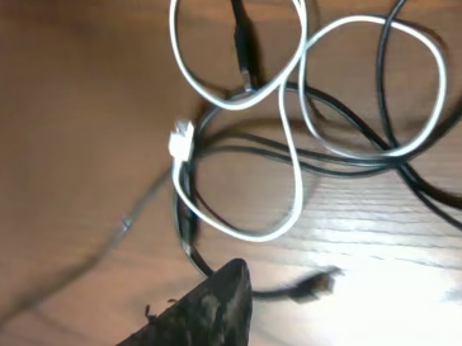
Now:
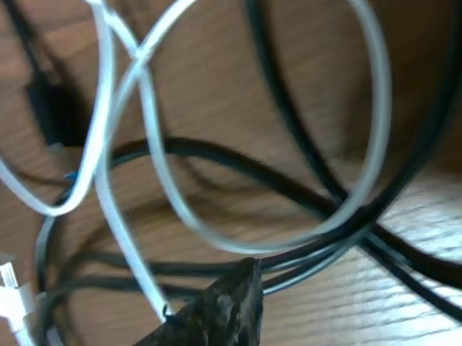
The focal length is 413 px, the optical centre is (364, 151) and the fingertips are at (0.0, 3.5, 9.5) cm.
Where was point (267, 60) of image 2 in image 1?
[379, 66]
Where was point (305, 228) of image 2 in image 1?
[369, 153]
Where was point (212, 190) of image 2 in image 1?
[323, 122]
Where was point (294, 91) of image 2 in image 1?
[386, 85]
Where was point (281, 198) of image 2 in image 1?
[361, 135]
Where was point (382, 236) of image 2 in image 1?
[408, 168]
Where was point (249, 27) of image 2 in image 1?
[374, 46]
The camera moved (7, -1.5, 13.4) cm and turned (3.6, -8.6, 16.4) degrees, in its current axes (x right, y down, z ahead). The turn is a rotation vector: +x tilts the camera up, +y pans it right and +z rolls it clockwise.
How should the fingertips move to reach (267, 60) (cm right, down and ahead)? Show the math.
In image 1: (379, 66)
Lens distortion: small
Without the rotation = (379, 66) rotated by (-3.6, 8.6, -16.4) degrees = (419, 82)
Parallax in x = 419 - 267 = 152 px
Pixels from centre = 419 - 364 = 55 px
Depth = (focal length * move right - pixels from centre * move ahead) / parallax = (413 * 7 - 55 * 13.4) / 152 = (2891 - 737) / 152 = 2154 / 152 = 14.2 cm
Right of the camera = (x - centre x) * depth / focal length = (267 - 364) * 14.2 / 413 = -3.3 cm
Down from the camera = (y - centre y) * depth / focal length = (60 - 151) * 14.2 / 413 = -3.1 cm
From the fingertips = (right, down, depth) - fingertips = (-3.3, -3.1, 14.2) - (0.0, 3.5, 9.5) = (-3.3, -6.6, 4.7) cm
Between the fingers? no
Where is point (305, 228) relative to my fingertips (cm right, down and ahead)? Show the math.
In image 1: (369, 153)
Lens distortion: small
Without the rotation = (369, 153) rotated by (-3.6, 8.6, -16.4) degrees = (435, 168)
Parallax in x = 435 - 305 = 130 px
Pixels from centre = 435 - 364 = 71 px
Depth = (focal length * move right - pixels from centre * move ahead) / parallax = (413 * 7 - 71 * 13.4) / 130 = (2891 - 951.4) / 130 = 1939.6 / 130 = 14.9 cm
Right of the camera = (x - centre x) * depth / focal length = (305 - 364) * 14.9 / 413 = -2.1 cm
Down from the camera = (y - centre y) * depth / focal length = (228 - 151) * 14.9 / 413 = 2.8 cm
From the fingertips = (right, down, depth) - fingertips = (-2.1, 2.8, 14.9) - (0.0, 3.5, 9.5) = (-2.1, -0.7, 5.4) cm
Between the fingers? no
